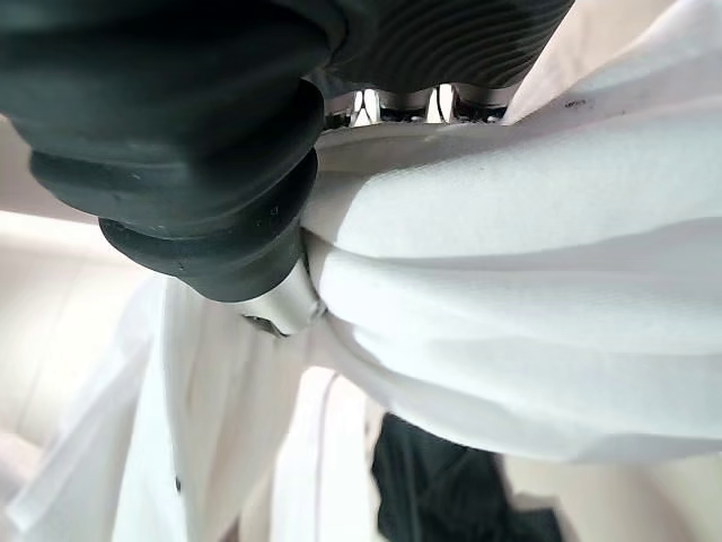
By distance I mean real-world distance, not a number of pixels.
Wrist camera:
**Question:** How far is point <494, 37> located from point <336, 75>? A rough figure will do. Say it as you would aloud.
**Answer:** three centimetres

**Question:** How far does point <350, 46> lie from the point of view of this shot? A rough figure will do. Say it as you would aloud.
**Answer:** seven centimetres

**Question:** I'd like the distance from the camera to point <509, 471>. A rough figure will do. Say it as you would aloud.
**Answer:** thirty-nine centimetres

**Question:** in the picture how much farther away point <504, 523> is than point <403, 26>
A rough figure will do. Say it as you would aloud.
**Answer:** thirty-one centimetres

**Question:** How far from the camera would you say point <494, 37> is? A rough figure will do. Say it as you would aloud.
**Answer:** seven centimetres

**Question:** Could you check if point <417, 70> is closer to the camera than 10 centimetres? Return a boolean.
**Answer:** true

